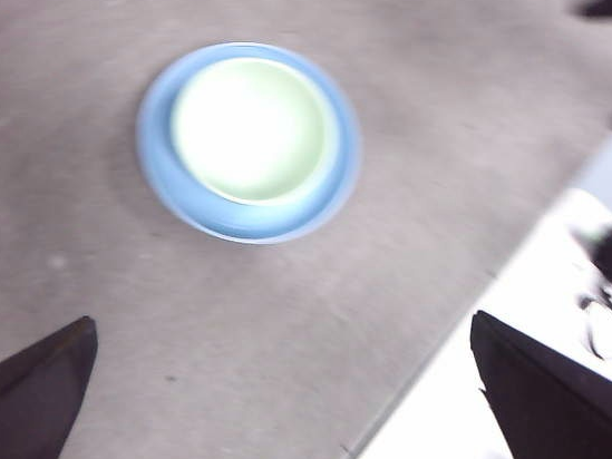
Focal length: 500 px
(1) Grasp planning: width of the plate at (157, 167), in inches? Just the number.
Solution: 8.2
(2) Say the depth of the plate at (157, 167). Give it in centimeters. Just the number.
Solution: 45.4
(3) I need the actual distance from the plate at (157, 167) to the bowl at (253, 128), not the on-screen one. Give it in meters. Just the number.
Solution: 0.103
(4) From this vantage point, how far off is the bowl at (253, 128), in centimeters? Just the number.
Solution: 49.8
